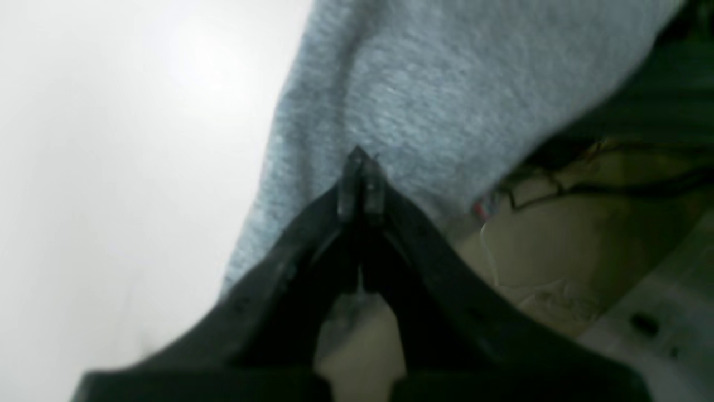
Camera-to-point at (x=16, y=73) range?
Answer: 3.4 inches
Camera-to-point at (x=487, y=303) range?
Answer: 2.4 inches
